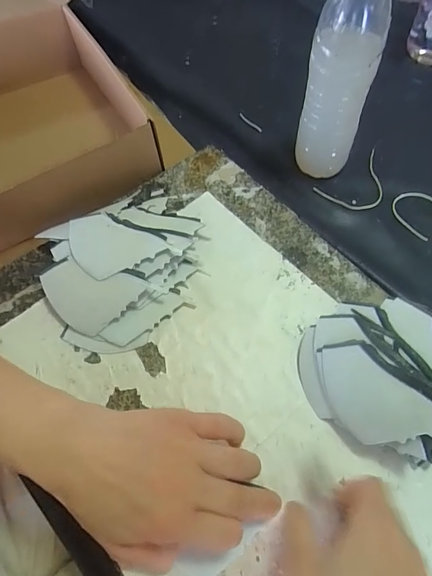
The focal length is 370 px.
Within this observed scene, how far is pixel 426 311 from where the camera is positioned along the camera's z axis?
285 millimetres

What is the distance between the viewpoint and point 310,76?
0.36 metres

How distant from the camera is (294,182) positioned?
0.43 metres

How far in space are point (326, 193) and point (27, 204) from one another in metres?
0.32

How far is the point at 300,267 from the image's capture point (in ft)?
1.16

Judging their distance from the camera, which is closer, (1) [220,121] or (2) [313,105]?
(2) [313,105]

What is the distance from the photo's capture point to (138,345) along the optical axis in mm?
328

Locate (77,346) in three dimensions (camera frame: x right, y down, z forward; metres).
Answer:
(-0.119, 0.050, 0.330)

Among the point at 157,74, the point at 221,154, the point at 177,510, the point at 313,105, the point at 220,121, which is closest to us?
the point at 177,510

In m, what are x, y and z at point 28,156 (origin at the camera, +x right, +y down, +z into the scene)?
(-0.242, -0.172, 0.487)

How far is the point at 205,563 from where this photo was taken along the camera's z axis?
25.8cm

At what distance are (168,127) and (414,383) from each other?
0.40 metres

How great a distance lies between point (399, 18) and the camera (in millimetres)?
568

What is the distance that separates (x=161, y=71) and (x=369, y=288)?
47.8 cm

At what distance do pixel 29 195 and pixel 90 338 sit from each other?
14.8 cm

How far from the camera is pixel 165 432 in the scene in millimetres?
242

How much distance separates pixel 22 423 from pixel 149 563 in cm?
11.9

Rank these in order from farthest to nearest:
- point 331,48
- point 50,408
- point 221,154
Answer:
point 221,154 → point 331,48 → point 50,408

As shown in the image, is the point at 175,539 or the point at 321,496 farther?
the point at 321,496

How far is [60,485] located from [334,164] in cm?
39.5

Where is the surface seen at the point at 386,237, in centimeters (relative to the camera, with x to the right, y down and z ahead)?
(18.8, -5.6, 39.1)

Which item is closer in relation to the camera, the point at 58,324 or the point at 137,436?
the point at 137,436

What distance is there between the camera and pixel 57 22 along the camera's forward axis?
48.1 cm
